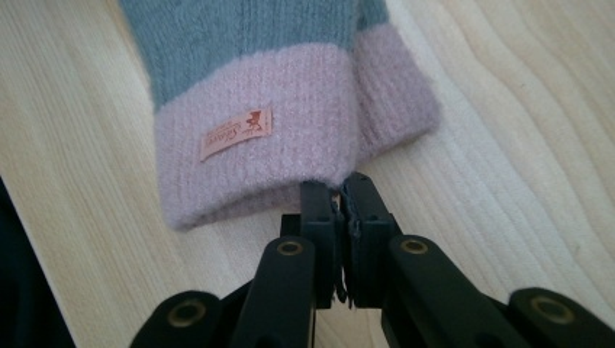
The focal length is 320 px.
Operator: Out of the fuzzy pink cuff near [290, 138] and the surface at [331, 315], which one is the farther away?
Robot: the surface at [331, 315]
